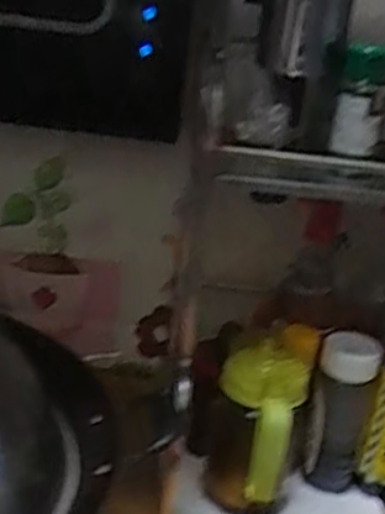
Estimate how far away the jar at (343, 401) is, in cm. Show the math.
Edges: (355, 331), (321, 490)
Real span ≈ 15.6 cm
Apparent span = √((355 − 321)² + (490 − 331)²) = 163 px
Focal length ≈ 760 px
Distance from the camera = focal length × real span / apparent span = 760 × 15.6 / 163 = 72.7 cm
